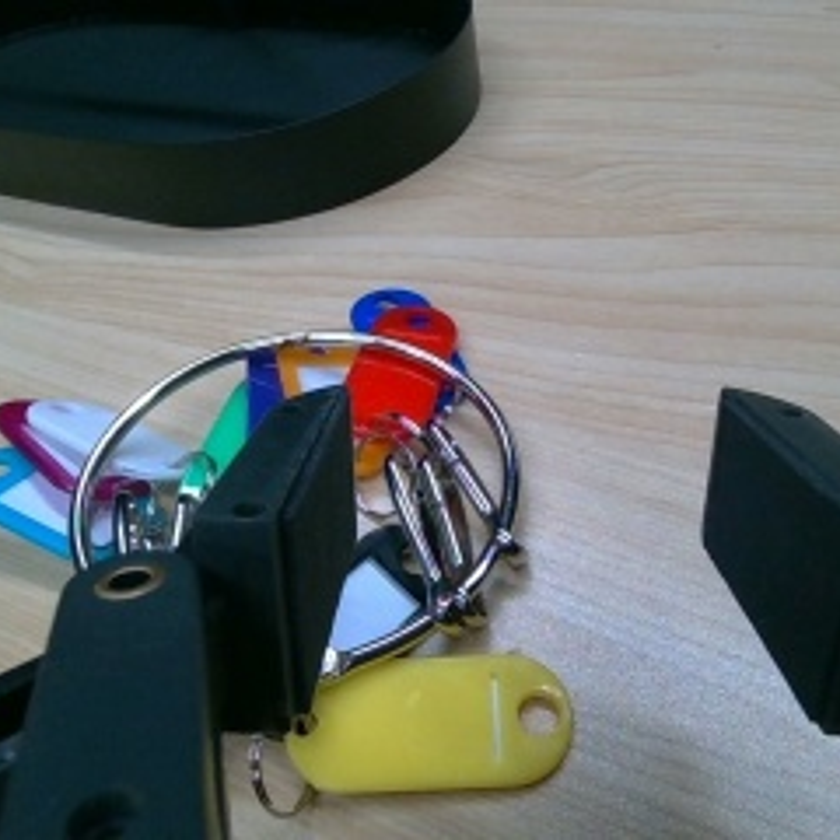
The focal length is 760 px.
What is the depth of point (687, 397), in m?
0.17
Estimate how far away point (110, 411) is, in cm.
19.3
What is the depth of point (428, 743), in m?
0.12
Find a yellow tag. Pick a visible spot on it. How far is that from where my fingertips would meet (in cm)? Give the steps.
Where the fingertips would meet: at (531, 464), depth ≈ 11.2 cm
Yellow tag: at (439, 722), depth ≈ 12.5 cm
Forward = object depth - fingertip depth = 12.5 - 11.2 = 1.3 cm
Right of the fingertips ≈ -1.4 cm
Down from the fingertips ≈ 4.3 cm
Distance = √(forward² + right² + down²) = √(1.3² + (-1.4)² + 4.3²) = 4.7 cm
